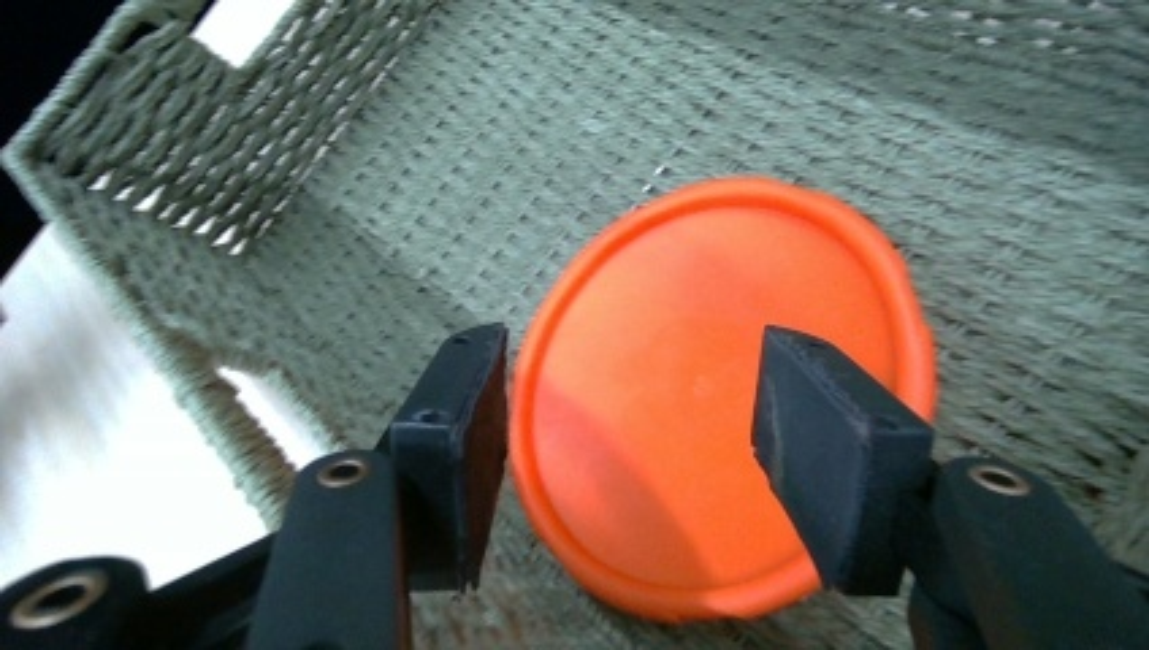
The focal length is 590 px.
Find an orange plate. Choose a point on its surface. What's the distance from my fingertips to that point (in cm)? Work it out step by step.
Where the fingertips would meet: at (620, 359), depth ≈ 11.2 cm
Orange plate: at (749, 253), depth ≈ 20.7 cm
Forward = object depth − fingertip depth = 20.7 − 11.2 = 9.5 cm
Right of the fingertips ≈ 5.3 cm
Down from the fingertips ≈ -3.2 cm
Distance = √(forward² + right² + down²) = √(9.5² + 5.3² + (-3.2)²) = 11.3 cm
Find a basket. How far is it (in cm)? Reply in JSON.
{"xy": [329, 201], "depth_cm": 33.1}
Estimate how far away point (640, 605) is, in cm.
18.5
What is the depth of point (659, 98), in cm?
27.0
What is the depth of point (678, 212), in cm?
22.1
